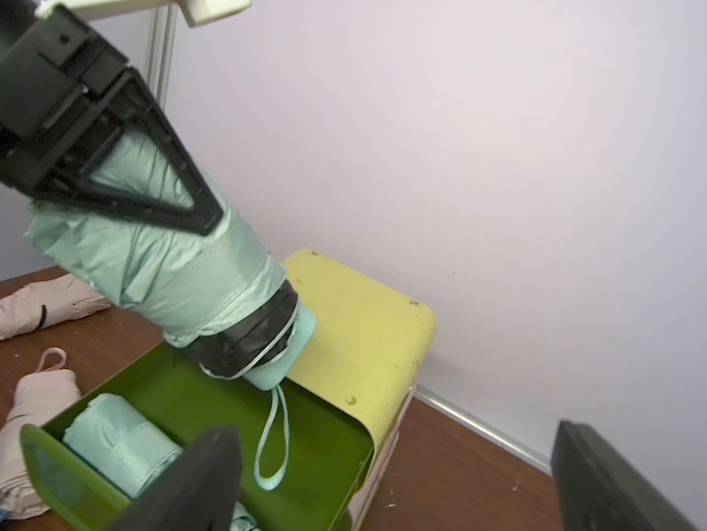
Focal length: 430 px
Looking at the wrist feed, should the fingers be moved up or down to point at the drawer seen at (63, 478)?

Nudge it down.

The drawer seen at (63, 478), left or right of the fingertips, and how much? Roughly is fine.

0.20 meters left to line up with the drawer seen at (63, 478).

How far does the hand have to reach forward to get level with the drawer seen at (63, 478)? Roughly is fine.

It's 0.10 meters.

